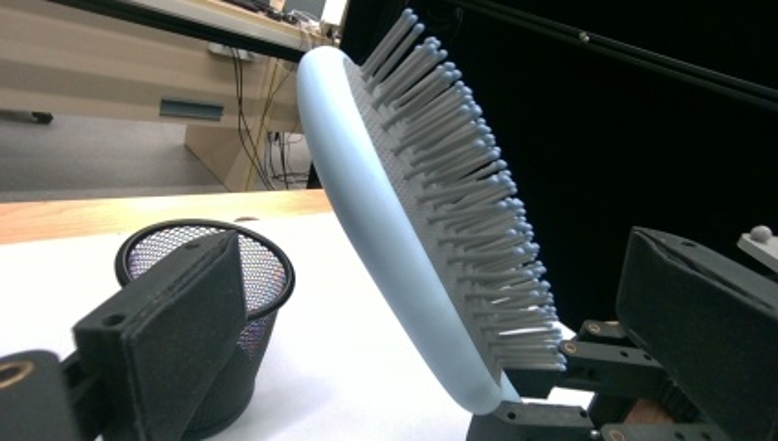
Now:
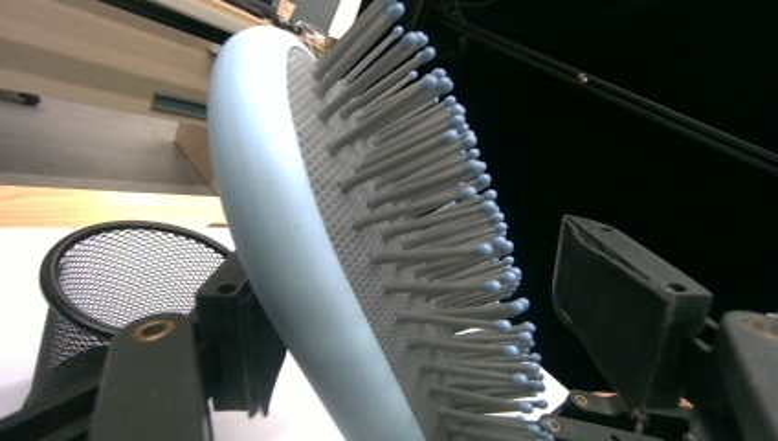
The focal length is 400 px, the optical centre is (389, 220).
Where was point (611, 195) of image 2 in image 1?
[622, 153]
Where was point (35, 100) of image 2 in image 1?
[48, 117]
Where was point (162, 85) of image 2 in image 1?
[165, 90]
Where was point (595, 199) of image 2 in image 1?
[606, 158]
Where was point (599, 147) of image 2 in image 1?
[606, 106]
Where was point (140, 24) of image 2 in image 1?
[139, 32]
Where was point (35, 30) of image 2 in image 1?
[42, 49]
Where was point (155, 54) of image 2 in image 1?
[157, 60]
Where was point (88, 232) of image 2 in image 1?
[145, 233]
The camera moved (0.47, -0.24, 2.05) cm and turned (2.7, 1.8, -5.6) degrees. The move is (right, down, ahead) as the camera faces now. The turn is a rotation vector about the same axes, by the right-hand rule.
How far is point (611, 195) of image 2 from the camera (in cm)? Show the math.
In image 1: (622, 153)
Lens distortion: small
With the camera's turn undone = (622, 153) rotated by (-2.7, -1.8, 5.6) degrees = (609, 195)
Disparity in x = 609 − 611 = -2 px, too small to triangulate
Estimated depth ≈ 107.5 cm
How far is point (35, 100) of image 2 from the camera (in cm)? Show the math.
In image 1: (48, 117)
Lens distortion: small
With the camera's turn undone = (48, 117) rotated by (-2.7, -1.8, 5.6) degrees = (41, 101)
Disparity in x = 41 − 35 = 6 px, too small to triangulate
Estimated depth ≈ 163.0 cm
